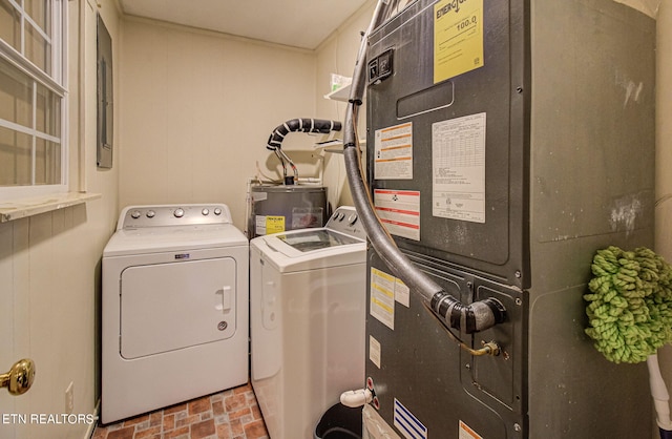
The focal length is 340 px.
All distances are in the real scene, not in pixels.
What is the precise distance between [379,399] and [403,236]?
536 millimetres

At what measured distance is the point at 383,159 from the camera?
100 cm

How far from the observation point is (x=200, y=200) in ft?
9.00

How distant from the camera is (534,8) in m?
0.61

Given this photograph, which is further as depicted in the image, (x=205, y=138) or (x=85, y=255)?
(x=205, y=138)

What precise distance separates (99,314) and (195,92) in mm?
1739

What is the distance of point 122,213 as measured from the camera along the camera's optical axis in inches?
94.1

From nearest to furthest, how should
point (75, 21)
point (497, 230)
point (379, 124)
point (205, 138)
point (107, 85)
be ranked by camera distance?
1. point (497, 230)
2. point (379, 124)
3. point (75, 21)
4. point (107, 85)
5. point (205, 138)

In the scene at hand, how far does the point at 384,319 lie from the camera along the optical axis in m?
1.02

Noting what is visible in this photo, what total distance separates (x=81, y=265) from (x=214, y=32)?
6.77 feet

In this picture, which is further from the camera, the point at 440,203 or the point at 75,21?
the point at 75,21

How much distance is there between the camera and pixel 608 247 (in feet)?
2.39

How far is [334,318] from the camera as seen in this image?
1601 millimetres

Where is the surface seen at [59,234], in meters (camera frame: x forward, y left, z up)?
(1.27, 1.03, -0.06)

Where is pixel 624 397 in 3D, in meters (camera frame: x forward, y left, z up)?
(0.79, -0.67, -0.42)

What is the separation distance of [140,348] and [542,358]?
6.51 ft

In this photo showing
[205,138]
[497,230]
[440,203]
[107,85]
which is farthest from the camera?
[205,138]

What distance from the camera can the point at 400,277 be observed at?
803 mm

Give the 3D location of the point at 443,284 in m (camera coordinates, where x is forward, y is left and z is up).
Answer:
(0.80, -0.25, -0.15)

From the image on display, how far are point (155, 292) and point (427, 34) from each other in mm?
1847

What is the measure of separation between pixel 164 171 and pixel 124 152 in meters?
0.29

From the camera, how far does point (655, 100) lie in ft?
2.80

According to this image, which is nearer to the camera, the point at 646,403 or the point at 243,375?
the point at 646,403
